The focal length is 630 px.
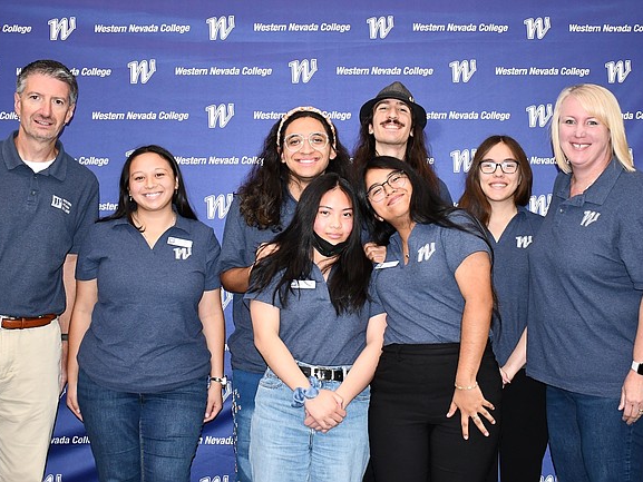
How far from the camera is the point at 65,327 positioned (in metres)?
2.76

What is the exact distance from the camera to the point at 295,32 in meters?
3.40

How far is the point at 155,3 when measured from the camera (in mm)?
3383

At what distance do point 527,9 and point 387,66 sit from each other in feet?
2.67

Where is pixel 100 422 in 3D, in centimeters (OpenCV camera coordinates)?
(-77, 64, 221)

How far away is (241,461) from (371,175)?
1158 mm

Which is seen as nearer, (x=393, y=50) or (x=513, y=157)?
(x=513, y=157)

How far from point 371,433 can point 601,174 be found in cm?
115

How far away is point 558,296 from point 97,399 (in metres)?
1.63

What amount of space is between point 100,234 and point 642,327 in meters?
1.89

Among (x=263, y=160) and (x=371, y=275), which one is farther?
(x=263, y=160)

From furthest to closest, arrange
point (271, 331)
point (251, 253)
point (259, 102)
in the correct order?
point (259, 102) > point (251, 253) > point (271, 331)

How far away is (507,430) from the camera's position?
8.06 feet

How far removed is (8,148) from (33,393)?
98 centimetres

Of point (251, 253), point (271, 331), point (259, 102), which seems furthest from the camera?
point (259, 102)

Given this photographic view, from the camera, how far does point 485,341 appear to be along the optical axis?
193 cm

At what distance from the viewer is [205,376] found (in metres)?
2.37

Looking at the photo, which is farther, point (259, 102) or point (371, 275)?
point (259, 102)

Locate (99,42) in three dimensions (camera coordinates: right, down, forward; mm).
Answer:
(-1187, -1062, 3371)

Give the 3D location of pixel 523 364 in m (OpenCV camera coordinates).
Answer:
(0.77, 0.47, 2.42)

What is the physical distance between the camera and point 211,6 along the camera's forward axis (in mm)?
3394

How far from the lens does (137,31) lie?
337cm

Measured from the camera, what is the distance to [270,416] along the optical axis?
1.91 metres
